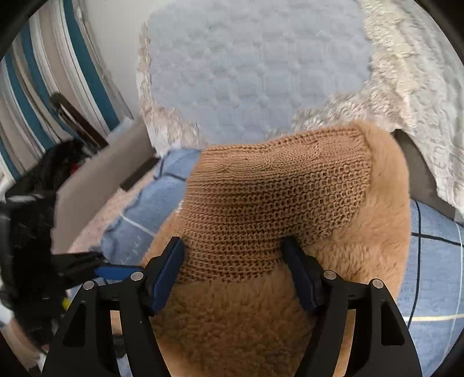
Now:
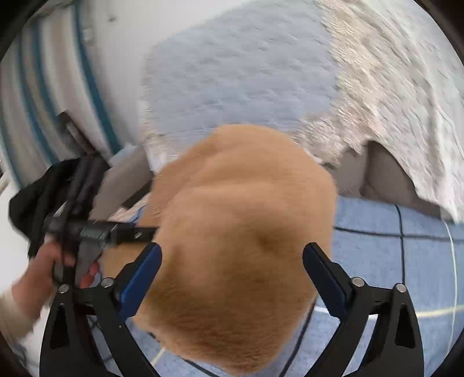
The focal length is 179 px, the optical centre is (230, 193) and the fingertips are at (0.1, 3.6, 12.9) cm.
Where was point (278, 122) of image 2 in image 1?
[302, 98]
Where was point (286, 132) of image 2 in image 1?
[311, 109]
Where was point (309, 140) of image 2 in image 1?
[336, 120]
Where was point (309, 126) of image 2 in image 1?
[337, 105]
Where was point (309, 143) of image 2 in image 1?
[335, 124]
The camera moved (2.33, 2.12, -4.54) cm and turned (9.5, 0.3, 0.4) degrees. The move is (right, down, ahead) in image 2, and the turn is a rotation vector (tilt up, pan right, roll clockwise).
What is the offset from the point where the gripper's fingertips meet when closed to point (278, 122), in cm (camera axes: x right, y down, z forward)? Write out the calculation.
Match in image 1: (302, 98)
Lens distortion: too large to triangulate
Depth ≈ 31.5 cm
Right of the camera ≈ 9.3 cm
Down from the camera ≈ -13.6 cm
Offset = (right, down, depth) - fingertips = (9.3, -13.6, 31.5) - (0.1, 3.6, 12.9) = (9.2, -17.2, 18.6) cm
Would closing now pinch that exact spot? no
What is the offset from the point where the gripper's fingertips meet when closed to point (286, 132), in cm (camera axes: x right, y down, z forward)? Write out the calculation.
Match in image 1: (311, 109)
Lens distortion: too large to triangulate
Depth ≈ 31.6 cm
Right of the camera ≈ 10.8 cm
Down from the camera ≈ -11.7 cm
Offset = (right, down, depth) - fingertips = (10.8, -11.7, 31.6) - (0.1, 3.6, 12.9) = (10.7, -15.3, 18.7) cm
Would closing now pinch that exact spot? no
